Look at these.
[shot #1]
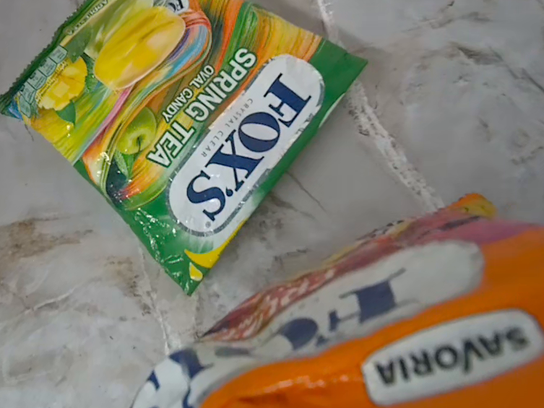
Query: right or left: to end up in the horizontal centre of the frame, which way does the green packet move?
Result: right
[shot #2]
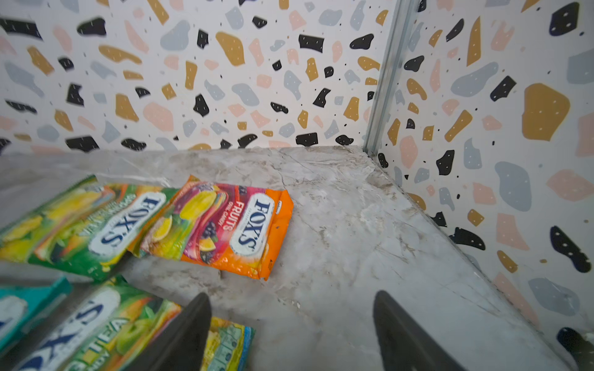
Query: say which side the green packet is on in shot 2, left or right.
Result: left
